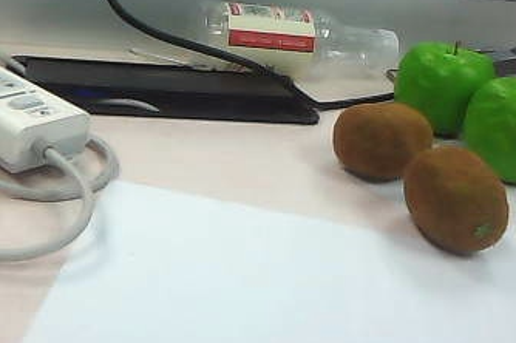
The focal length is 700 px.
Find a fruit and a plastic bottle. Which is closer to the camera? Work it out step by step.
Fruit: at (379, 138), depth ~ 48.9 cm
Plastic bottle: at (292, 40), depth ~ 64.2 cm
Depths: 48.9 < 64.2
Closer: fruit
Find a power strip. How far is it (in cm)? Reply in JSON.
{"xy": [2, 112], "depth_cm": 44.5}
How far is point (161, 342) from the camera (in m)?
0.341
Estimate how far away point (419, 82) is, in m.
0.579
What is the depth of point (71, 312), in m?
0.351
